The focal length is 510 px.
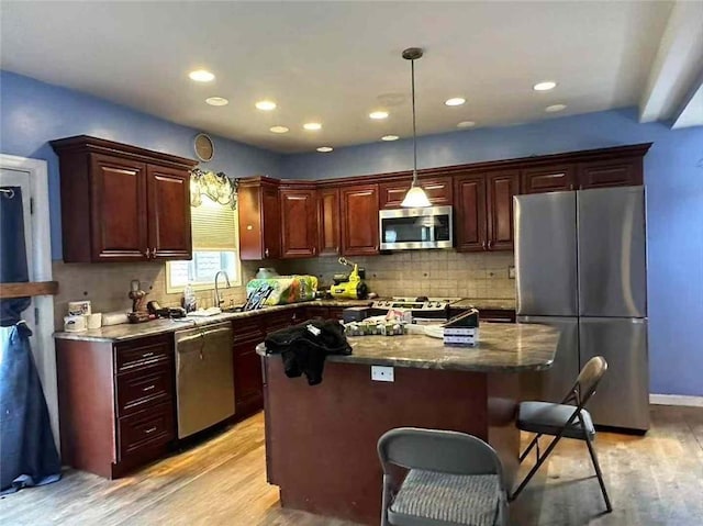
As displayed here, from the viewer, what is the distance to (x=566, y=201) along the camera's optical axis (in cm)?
398

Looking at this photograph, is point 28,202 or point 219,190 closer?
point 28,202

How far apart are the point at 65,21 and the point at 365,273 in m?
3.88

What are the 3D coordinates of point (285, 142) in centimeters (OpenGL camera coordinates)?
(-73, 133, -560)

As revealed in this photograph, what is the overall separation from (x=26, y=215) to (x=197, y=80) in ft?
4.89

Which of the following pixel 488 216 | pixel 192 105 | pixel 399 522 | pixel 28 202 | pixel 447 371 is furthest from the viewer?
pixel 488 216

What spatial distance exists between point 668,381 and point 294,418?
3687 millimetres

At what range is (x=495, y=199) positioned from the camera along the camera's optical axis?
4887mm

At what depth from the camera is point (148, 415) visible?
358 cm

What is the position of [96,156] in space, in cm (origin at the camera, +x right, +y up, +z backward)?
(-178, 74, -356)

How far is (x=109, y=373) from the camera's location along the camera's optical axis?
3346 mm

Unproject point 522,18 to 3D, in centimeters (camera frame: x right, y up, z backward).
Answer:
(93, 134, -278)

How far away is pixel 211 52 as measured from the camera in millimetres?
3117

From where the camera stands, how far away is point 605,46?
3.18 metres

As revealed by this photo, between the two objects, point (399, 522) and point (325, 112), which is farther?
point (325, 112)

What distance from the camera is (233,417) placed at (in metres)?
4.43

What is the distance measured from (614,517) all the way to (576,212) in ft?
7.12

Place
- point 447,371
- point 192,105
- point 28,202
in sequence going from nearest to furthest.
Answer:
1. point 447,371
2. point 28,202
3. point 192,105

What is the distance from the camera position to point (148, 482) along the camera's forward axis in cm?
329

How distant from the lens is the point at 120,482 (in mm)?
3307

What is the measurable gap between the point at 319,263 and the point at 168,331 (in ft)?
8.68

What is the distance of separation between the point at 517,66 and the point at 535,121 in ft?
5.40
